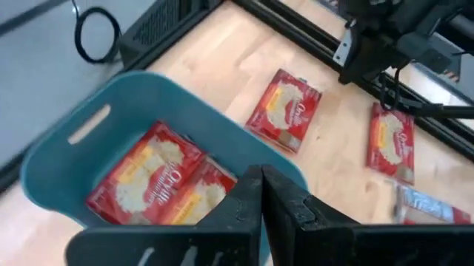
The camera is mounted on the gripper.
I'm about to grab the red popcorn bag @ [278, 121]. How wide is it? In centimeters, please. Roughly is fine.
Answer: Maybe 10 centimeters.
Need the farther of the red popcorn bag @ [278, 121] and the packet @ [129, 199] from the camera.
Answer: The red popcorn bag is the more distant one.
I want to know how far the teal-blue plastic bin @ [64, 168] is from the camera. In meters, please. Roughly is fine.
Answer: Somewhere near 0.27 meters.
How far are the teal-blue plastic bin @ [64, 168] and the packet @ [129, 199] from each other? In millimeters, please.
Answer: About 85 millimeters apart.
